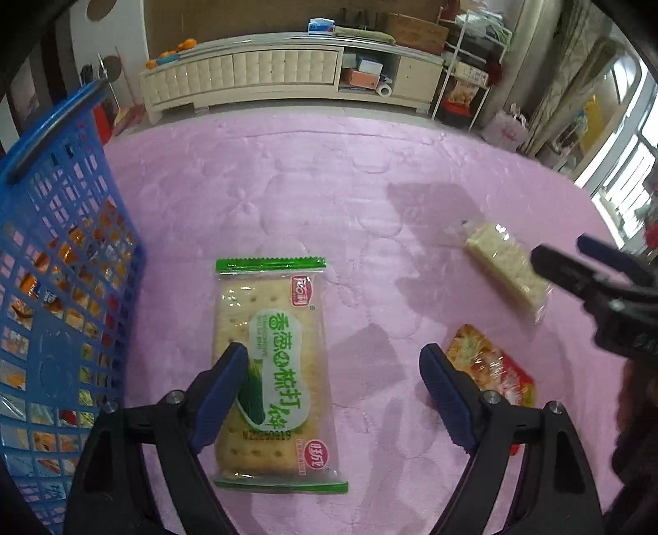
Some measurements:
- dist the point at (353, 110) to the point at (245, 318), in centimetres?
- 136.6 cm.
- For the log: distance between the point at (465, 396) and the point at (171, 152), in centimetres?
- 31.7 cm.
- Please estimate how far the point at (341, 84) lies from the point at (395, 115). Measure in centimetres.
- 34.9 cm.
